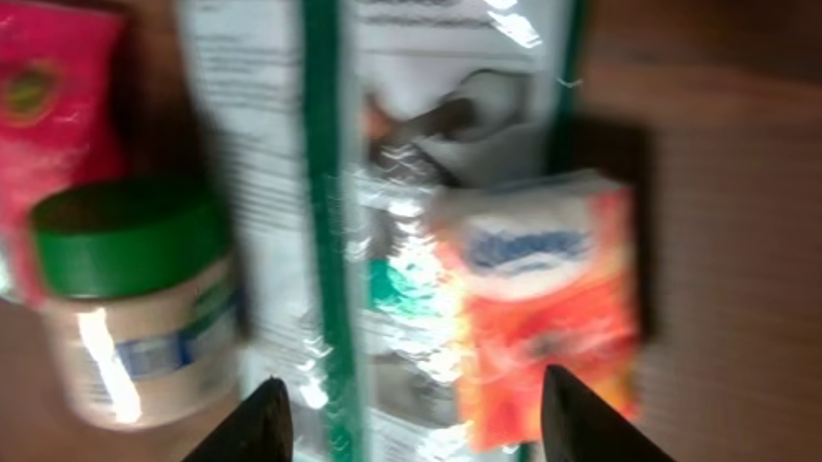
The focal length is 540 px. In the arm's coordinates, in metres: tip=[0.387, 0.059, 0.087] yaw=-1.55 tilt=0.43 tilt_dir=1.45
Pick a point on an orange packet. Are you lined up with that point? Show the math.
Orange packet: pixel (534, 245)
Where the gripper would land: (487, 287)
Error right in the image ≈ 0.009 m
Error up in the image ≈ 0.011 m
Image right, in the arm's axes = (cos(yaw), sin(yaw)) = (cos(-1.55), sin(-1.55)) = (0.021, -1.000)
Image up, in the arm's axes = (-sin(yaw), cos(yaw)) = (1.000, 0.021)
Move = error right × image right + error up × image up = 0.009 × (0.021, -1.000) + 0.011 × (1.000, 0.021) = (0.011, -0.009) m
Goal = tip + move = (0.387, 0.059) + (0.011, -0.009) = (0.398, 0.050) m
Length of the move = √(0.011² + (-0.009)²) = 0.014 m
Lined up (within 0.02 m)? 0.014 < 0.02, so yes
